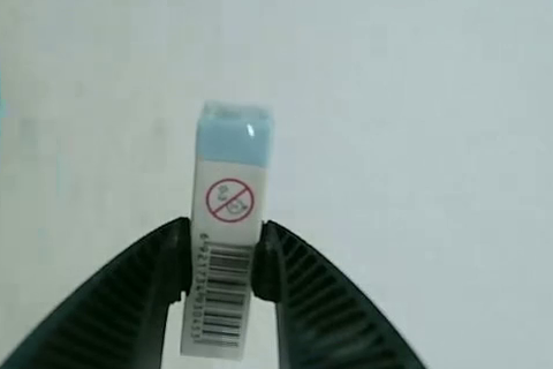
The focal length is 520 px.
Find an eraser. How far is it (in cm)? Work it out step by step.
Location: (230, 180)
Edge pixels: (190, 228), (260, 234)
Apparent size = sqrt((260 - 190)^2 + (234 - 228)^2) = 70 px
Actual size ≈ 1.8 cm
Depth = focal length * actual size / apparent size = 520 * 1.8 / 70 = 13.4 cm
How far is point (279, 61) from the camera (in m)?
0.345
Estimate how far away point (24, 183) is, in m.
0.284
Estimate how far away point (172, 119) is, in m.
0.316
